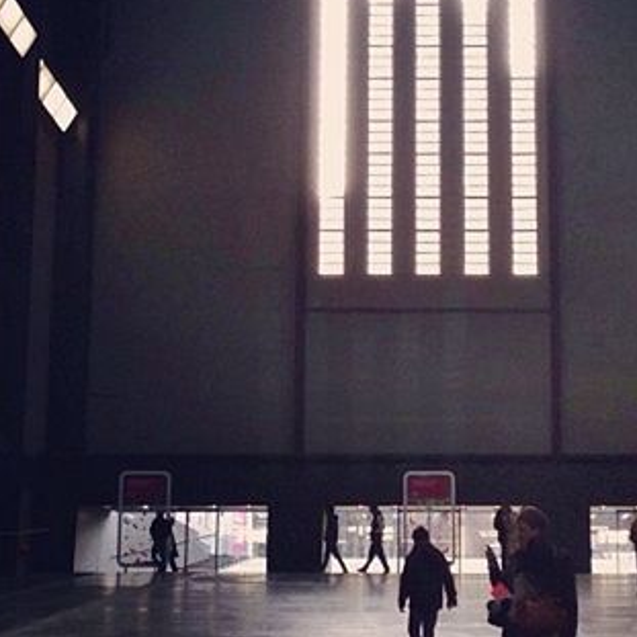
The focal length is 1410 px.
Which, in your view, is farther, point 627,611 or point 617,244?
point 617,244

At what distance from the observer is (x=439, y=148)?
35.6 meters

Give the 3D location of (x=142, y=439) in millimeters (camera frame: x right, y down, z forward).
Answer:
(-4409, 3037, 35758)

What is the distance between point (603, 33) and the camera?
3611 centimetres

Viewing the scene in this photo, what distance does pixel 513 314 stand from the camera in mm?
35249

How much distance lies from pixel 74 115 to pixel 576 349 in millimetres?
13967

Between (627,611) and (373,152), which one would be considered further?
(373,152)

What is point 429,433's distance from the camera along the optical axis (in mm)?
35425

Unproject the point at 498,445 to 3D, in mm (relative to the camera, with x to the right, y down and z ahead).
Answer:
(4536, 3197, 35213)

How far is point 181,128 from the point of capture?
3635 centimetres

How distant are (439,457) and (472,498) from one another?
4.32ft

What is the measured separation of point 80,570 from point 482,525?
33.9 feet

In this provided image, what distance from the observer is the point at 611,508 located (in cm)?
3518

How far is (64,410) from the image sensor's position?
35.6m

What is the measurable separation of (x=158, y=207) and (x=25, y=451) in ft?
23.0

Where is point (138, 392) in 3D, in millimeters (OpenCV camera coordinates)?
(-4519, 1856, 35827)

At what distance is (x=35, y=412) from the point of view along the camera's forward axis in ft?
114

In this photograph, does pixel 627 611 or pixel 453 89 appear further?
pixel 453 89

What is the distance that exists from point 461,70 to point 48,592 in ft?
58.2

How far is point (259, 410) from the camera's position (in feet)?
117

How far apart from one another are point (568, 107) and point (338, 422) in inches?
392
